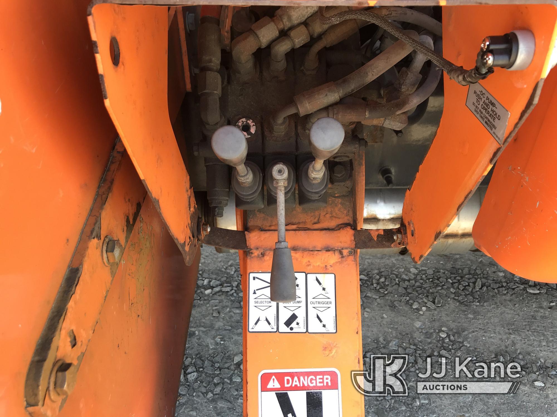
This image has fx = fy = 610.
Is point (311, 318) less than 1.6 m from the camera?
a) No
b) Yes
b
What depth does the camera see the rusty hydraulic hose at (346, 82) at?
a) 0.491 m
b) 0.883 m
b
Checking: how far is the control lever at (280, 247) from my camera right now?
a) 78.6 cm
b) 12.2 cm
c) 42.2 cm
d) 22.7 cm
a
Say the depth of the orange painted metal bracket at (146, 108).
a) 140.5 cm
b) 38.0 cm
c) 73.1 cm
c
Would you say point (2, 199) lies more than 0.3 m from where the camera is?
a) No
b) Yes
b
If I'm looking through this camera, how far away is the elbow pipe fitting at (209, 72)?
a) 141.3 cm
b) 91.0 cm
b
